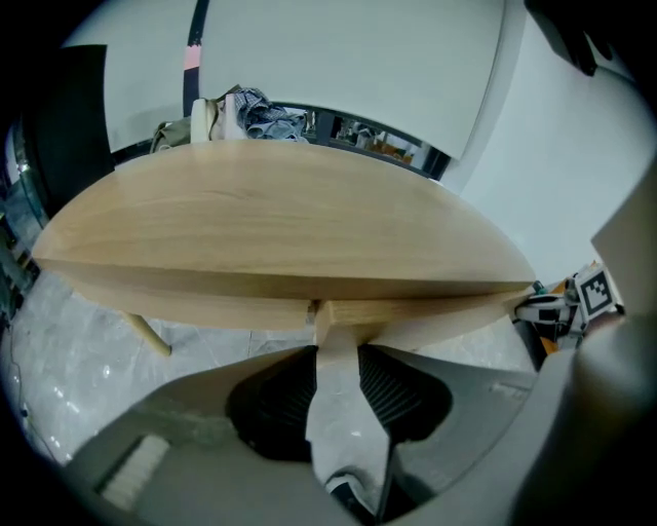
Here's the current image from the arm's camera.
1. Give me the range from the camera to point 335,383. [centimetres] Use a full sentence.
In this image, the depth of point 335,383 is roughly 38.1 cm.
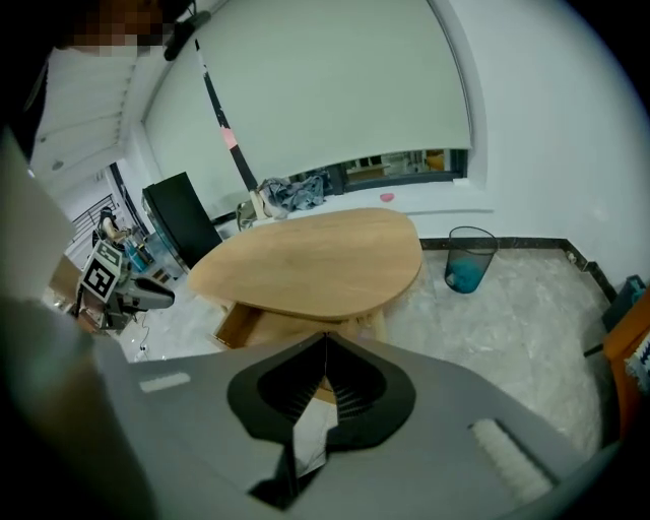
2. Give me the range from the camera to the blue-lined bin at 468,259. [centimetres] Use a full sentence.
In this image, the depth of the blue-lined bin at 468,259 is roughly 54.2 cm.
